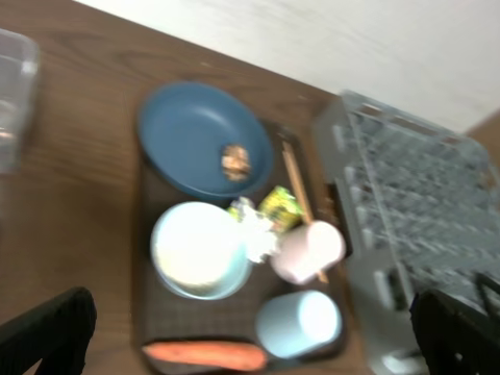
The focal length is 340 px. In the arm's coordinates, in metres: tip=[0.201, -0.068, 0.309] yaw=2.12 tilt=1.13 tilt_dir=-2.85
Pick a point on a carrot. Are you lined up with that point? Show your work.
Carrot: pixel (236, 355)
Where the gripper would land if lowered vertically: below the image
Error right in the image ≈ 0.135 m
Error up in the image ≈ 0.035 m
Image right, in the arm's axes = (cos(yaw), sin(yaw)) = (cos(2.12), sin(2.12)) = (-0.522, 0.853)
Image up, in the arm's axes = (-sin(yaw), cos(yaw)) = (-0.853, -0.522)
Move = error right · image right + error up · image up = 0.135 · (-0.522, 0.853) + 0.035 · (-0.853, -0.522) = (-0.100, 0.097) m
New position = tip + move = (0.201, -0.068) + (-0.100, 0.097) = (0.101, 0.029) m
Length of the move = √((-0.100)² + 0.097²) = 0.139 m
Lined up (within 0.02 m)? 0.139 ≥ 0.02, so no
